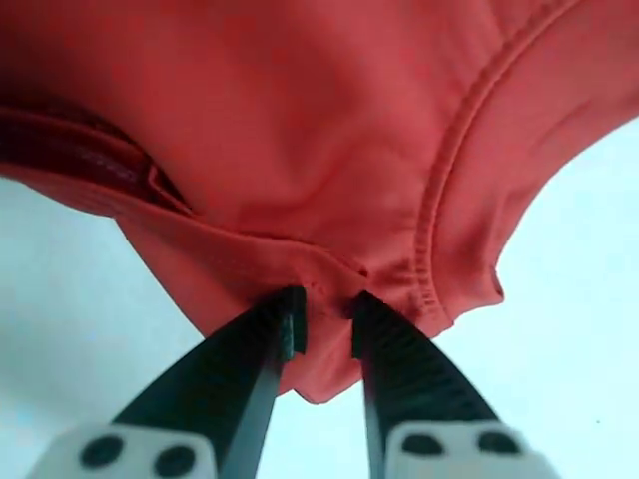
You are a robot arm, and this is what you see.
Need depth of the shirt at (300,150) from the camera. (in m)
0.118 meters.
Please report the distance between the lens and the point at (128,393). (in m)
0.178 meters.
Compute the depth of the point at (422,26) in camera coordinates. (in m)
0.102 meters.
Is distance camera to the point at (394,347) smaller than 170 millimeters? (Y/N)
Y.
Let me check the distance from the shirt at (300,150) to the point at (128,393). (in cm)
12.6 centimeters.
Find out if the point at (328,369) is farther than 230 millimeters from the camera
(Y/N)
N.
